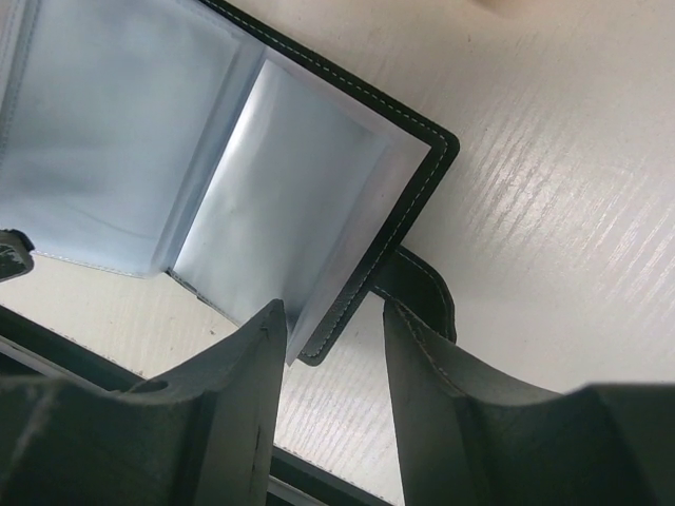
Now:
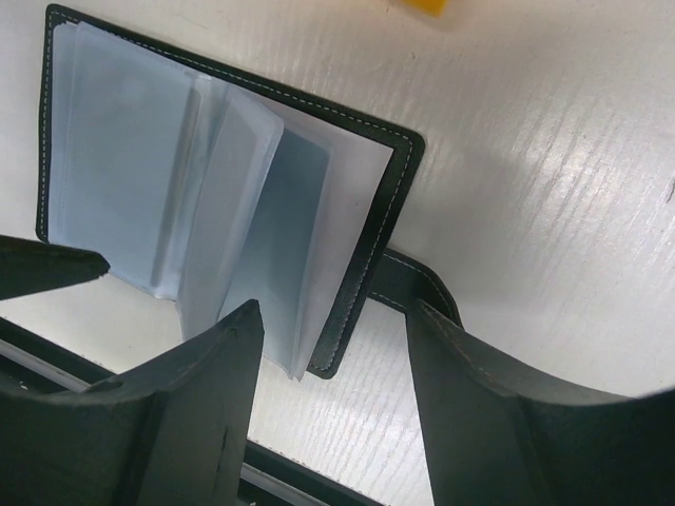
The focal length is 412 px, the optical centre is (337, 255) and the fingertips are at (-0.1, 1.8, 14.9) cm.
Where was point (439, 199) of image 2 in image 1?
[458, 200]
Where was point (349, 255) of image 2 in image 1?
[366, 247]
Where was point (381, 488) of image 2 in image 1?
[373, 479]
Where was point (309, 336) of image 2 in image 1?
[308, 324]
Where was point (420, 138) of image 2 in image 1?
[456, 140]
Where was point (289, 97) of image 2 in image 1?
[328, 72]
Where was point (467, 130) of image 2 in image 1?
[502, 134]
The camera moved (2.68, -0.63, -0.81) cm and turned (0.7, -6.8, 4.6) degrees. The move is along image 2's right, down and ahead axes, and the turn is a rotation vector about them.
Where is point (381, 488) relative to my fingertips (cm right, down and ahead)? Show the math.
In image 1: (373, 479)
Lens distortion: small
Without the rotation = (373, 479) rotated by (-0.7, 6.8, -4.6) degrees = (442, 485)
Shift in x = 442 - 381 = 61 px
Pixels from centre = 442 - 337 = 105 px
Depth = (focal length * move right - pixels from centre * move ahead) / shift = (412 * 2.68 - 105 * (-0.81)) / 61 = (1104.16 - (-85.05)) / 61 = 1189.21 / 61 = 19.5 cm
Right of the camera ≈ 2.1 cm
Down from the camera ≈ 11.2 cm
Offset = (right, down, depth) - fingertips = (2.1, 11.2, 19.5) - (-0.1, 1.8, 14.9) = (2.2, 9.4, 4.6) cm
Between the fingers? no
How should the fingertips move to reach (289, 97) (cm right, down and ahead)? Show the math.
In image 1: (328, 72)
Lens distortion: small
Without the rotation = (328, 72) rotated by (-0.7, 6.8, -4.6) degrees = (362, 77)
Shift in x = 362 - 289 = 73 px
Pixels from centre = 362 - 337 = 25 px
Depth = (focal length * move right - pixels from centre * move ahead) / shift = (412 * 2.68 - 25 * (-0.81)) / 73 = (1104.16 - (-20.25)) / 73 = 1124.41 / 73 = 15.4 cm
Right of the camera = (x - centre x) * depth / focal length = (289 - 337) * 15.4 / 412 = -1.8 cm
Down from the camera = (y - centre y) * depth / focal length = (97 - 255) * 15.4 / 412 = -5.9 cm
Offset = (right, down, depth) - fingertips = (-1.8, -5.9, 15.4) - (-0.1, 1.8, 14.9) = (-1.7, -7.7, 0.5) cm
Between the fingers? no
